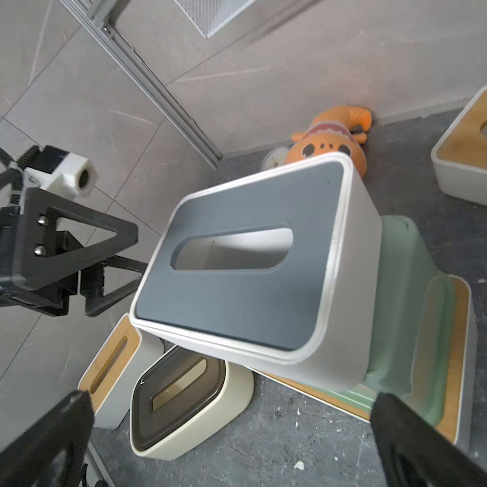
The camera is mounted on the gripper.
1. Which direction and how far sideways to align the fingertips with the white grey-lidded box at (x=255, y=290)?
right by 10 millimetres
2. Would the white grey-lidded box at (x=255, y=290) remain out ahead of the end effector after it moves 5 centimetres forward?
yes
